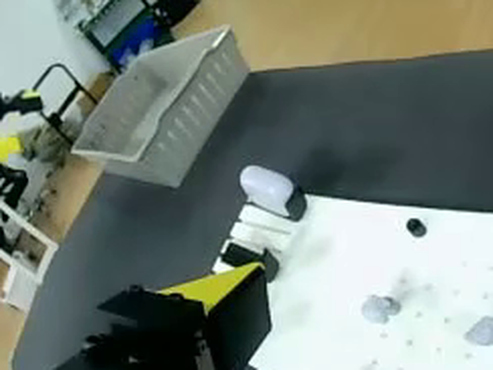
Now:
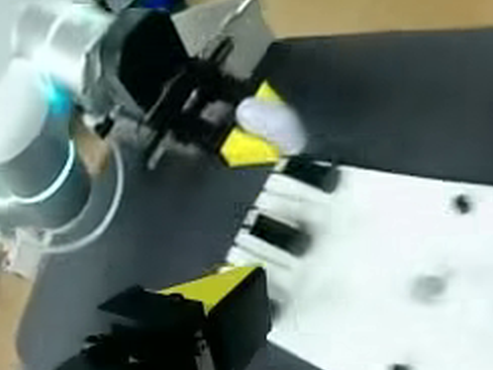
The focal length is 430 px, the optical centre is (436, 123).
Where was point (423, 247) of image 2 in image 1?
[378, 270]
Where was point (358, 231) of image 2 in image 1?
[321, 256]
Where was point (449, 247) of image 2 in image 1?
[402, 269]
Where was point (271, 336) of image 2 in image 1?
hidden
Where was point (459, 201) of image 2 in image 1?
[411, 225]
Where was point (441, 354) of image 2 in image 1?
out of view
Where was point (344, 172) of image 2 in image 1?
[310, 201]
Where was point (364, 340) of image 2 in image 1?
[325, 358]
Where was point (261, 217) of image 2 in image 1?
[233, 246]
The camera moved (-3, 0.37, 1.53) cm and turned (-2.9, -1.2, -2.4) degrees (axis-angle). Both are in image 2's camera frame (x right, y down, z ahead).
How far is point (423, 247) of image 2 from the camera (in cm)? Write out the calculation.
Match in image 1: (378, 270)
Lens distortion: too large to triangulate
Depth ≈ 28.5 cm
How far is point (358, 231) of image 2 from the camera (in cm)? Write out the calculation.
Match in image 1: (321, 256)
Lens distortion: too large to triangulate
Depth ≈ 31.3 cm
